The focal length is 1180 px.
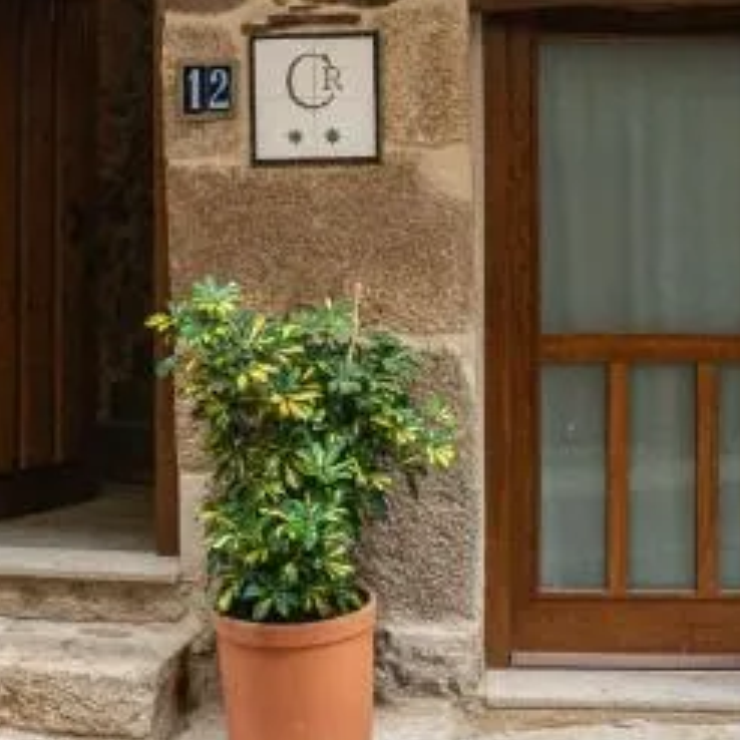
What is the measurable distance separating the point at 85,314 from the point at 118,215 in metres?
0.93

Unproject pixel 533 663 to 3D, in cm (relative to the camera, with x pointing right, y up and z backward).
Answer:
(51, -89, -376)

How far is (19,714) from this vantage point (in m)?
3.37

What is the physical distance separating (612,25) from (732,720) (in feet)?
6.80

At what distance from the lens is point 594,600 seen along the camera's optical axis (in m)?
3.74

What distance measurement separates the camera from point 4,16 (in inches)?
169

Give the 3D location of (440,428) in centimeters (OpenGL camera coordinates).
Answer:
(20, -15, -327)

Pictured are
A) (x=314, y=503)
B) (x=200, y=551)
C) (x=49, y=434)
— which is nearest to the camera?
(x=314, y=503)

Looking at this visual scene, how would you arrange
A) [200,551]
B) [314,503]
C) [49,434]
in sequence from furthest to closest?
[49,434]
[200,551]
[314,503]

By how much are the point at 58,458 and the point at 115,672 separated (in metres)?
1.54

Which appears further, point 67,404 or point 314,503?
point 67,404

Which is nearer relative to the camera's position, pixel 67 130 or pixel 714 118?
pixel 714 118

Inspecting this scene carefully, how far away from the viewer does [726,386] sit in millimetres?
3630

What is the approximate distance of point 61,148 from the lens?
4.63 meters

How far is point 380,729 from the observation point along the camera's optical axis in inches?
132

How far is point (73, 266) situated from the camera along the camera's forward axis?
4.80 m

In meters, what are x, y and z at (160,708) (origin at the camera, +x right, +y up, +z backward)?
(-0.55, -0.88, -3.31)

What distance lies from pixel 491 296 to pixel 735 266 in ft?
2.52

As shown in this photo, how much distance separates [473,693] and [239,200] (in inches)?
61.5

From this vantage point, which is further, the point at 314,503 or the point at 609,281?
the point at 609,281

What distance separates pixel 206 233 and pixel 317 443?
0.80m

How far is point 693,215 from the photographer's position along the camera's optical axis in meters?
3.61

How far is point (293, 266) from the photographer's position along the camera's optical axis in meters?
3.43
